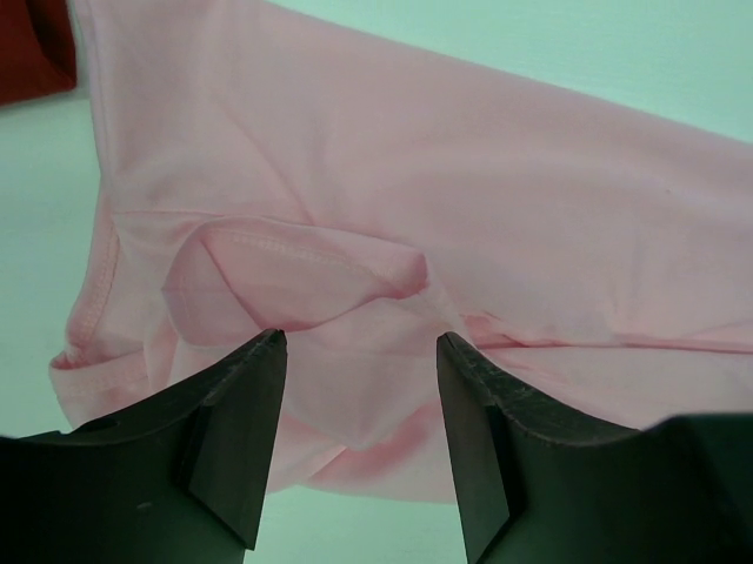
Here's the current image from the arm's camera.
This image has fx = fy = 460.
the pink cloth located at column 357, row 193 offset from gripper (L/R) - left 0.5 cm
